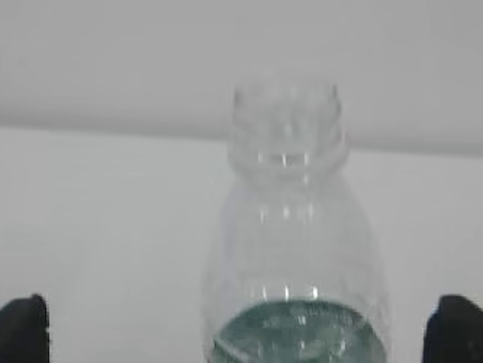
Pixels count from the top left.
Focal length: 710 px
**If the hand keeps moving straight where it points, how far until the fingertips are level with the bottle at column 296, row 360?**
about 6.5 centimeters

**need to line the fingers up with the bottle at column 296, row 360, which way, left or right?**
right

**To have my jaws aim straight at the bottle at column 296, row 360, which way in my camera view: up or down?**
down

